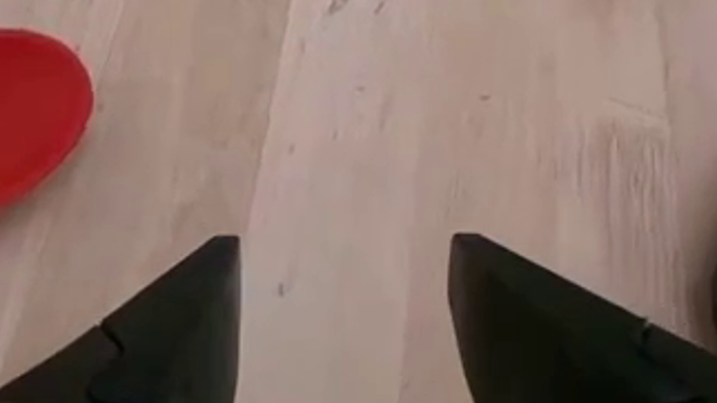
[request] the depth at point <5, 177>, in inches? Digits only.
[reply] 6.1
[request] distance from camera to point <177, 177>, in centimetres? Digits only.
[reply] 18.3
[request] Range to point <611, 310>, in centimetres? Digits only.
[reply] 8.3
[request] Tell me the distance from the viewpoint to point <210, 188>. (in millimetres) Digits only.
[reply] 186
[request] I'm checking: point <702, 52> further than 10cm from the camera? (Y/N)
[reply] Y
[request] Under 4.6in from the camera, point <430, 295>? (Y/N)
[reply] N
